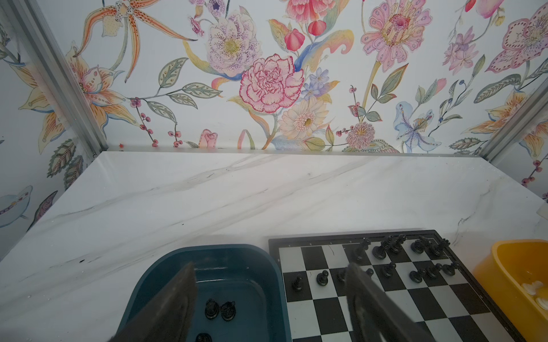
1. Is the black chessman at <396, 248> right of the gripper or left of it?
Confirmed: right.
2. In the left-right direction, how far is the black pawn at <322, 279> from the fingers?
That's 7.4 cm to the right.
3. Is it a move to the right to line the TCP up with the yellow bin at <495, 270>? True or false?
True
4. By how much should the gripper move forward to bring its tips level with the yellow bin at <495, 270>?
Close to 11.8 cm.
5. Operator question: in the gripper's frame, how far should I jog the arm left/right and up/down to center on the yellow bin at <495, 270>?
Aligning the claw with the yellow bin at <495, 270> in the tool frame takes 32.3 cm to the right and 16.0 cm down.
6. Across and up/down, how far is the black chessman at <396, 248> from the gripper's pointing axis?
Move the gripper 21.0 cm to the right and 16.8 cm down.
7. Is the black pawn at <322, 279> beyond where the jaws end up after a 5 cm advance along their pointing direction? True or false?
True
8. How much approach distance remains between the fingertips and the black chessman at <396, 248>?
It's 16.3 cm.
